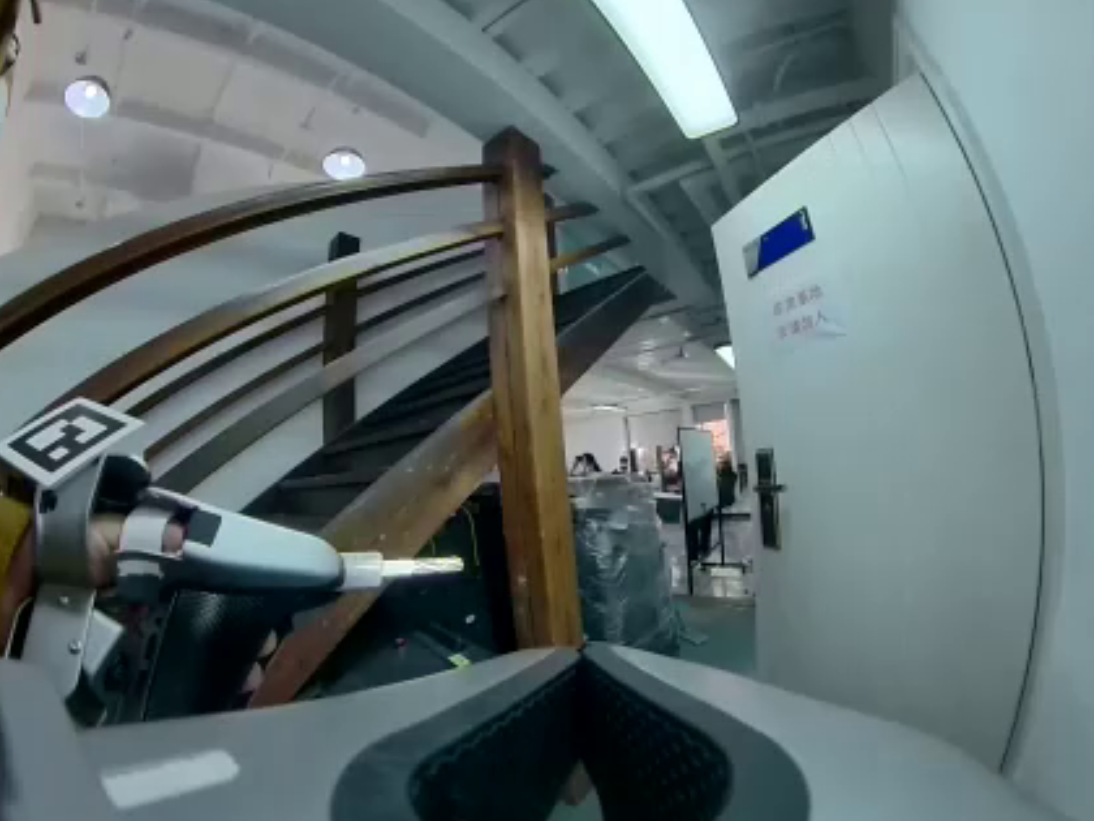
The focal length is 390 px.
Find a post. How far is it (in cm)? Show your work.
Position in the image: (519, 264)
Opposite edges: (492, 392), (559, 386)
Span in the image = √((559 - 492)² + (392 - 386)²) = 67 px
Physical span ≈ 20.3 cm
Distance from the camera = focal length × physical span / span in the image = 390 × 20.3 / 67 = 118.2 cm
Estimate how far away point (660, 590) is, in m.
1.899
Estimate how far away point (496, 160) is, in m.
1.125
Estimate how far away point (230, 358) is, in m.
1.462
